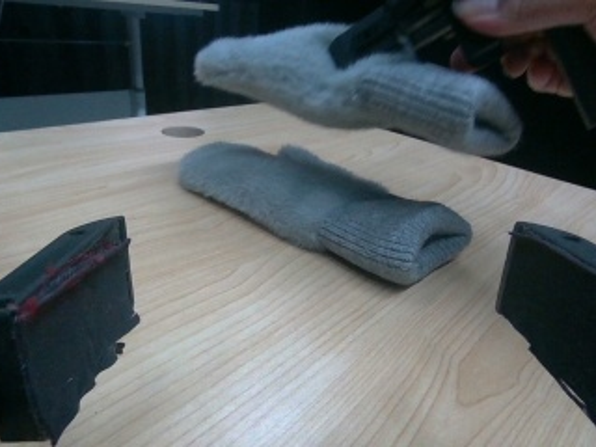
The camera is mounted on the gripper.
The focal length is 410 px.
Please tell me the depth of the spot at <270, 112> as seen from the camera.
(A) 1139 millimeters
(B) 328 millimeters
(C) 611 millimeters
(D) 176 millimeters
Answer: (C) 611 millimeters
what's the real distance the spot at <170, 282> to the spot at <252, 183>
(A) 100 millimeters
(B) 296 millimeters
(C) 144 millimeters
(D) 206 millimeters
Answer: (A) 100 millimeters
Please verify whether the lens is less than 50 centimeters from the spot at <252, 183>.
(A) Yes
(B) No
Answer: (A) Yes
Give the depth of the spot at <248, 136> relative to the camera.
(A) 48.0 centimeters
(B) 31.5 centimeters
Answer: (A) 48.0 centimeters
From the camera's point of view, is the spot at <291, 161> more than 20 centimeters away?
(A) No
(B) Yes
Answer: (B) Yes
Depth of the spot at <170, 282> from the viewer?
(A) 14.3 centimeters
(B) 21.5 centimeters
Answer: (B) 21.5 centimeters
